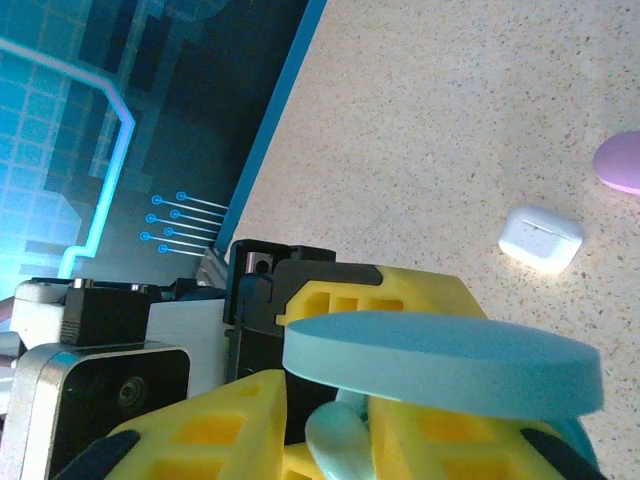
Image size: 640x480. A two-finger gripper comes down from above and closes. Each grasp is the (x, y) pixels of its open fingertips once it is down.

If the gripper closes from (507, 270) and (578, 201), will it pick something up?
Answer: No

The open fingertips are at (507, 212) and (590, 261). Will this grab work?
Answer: Yes

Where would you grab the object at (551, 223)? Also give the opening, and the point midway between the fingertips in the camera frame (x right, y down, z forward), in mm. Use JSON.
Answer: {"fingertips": [[504, 219], [584, 264]], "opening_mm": 75, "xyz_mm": [182, -3, 322]}

